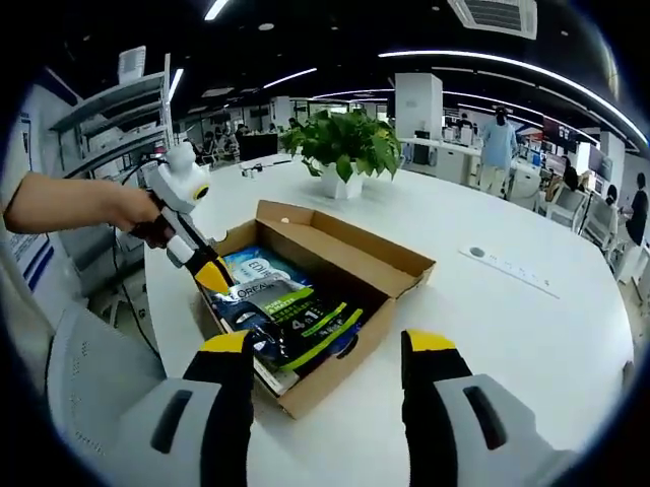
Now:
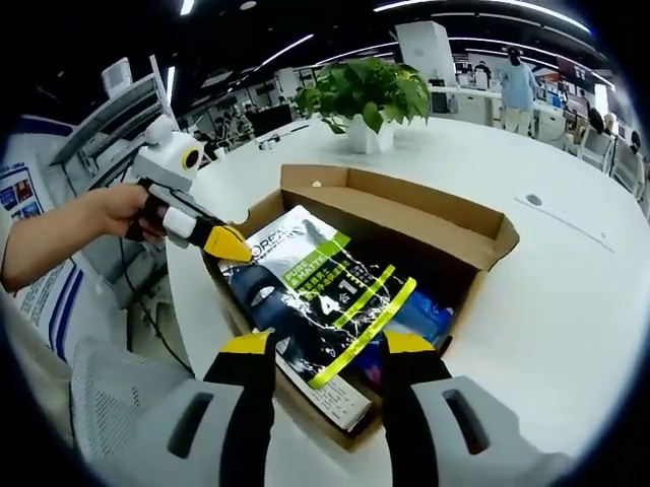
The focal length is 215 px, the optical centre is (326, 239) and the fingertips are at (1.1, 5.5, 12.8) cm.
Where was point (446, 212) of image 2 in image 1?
[386, 256]
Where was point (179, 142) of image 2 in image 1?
[196, 177]
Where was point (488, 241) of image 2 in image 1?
[410, 280]
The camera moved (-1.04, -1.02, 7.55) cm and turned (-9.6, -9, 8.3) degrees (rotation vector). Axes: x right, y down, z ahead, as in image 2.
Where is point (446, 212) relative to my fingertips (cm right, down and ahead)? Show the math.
Same point in image 1: (386, 256)
Lens distortion: too large to triangulate
Depth ≈ 28.0 cm
Right of the camera ≈ 17.8 cm
Down from the camera ≈ -4.1 cm
From the fingertips = (right, down, depth) - fingertips = (17.8, -4.1, 28.0) - (1.1, 5.5, 12.8) = (16.7, -9.6, 15.2) cm
Between the fingers? no
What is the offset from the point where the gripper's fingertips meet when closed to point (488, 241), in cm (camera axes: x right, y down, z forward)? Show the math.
Same point in image 1: (410, 280)
Lens distortion: too large to triangulate
Depth ≈ 21.2 cm
Right of the camera ≈ 20.2 cm
Down from the camera ≈ 0.3 cm
From the fingertips = (right, down, depth) - fingertips = (20.2, 0.3, 21.2) - (1.1, 5.5, 12.8) = (19.1, -5.2, 8.4) cm
Between the fingers? no
